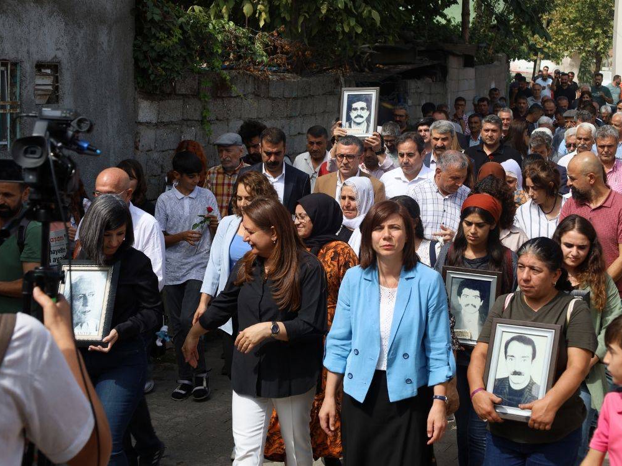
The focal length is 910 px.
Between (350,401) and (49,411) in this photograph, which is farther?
(350,401)

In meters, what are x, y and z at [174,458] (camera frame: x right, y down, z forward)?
(-0.94, 1.55, 6.25)

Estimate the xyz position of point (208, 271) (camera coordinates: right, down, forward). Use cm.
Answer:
(-71, 27, 629)

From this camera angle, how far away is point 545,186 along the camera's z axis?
700 centimetres

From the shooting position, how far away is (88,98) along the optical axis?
8.94 meters

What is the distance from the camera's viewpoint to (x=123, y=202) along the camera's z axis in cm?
505

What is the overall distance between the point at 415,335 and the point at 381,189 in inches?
134

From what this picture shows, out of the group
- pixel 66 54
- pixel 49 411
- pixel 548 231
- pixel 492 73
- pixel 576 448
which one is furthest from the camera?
pixel 492 73

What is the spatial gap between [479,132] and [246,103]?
402 cm

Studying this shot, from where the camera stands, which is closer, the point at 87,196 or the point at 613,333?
the point at 613,333

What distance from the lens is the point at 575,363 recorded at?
173 inches

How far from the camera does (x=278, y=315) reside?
4926 millimetres

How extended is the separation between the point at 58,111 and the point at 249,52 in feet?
30.0

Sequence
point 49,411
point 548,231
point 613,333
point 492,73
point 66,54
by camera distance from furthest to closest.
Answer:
point 492,73 > point 66,54 > point 548,231 > point 613,333 > point 49,411

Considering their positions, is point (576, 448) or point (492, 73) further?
point (492, 73)

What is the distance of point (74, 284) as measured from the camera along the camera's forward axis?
484cm

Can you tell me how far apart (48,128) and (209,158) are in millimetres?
7866

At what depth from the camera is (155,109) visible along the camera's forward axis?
9.76m

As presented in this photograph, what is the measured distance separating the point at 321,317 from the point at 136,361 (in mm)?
1046

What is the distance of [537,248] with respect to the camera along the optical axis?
4617 millimetres

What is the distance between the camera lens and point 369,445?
14.9 feet

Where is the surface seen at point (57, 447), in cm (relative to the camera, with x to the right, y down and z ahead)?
(-68, 57, 242)

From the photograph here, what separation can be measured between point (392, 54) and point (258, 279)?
14.3 m
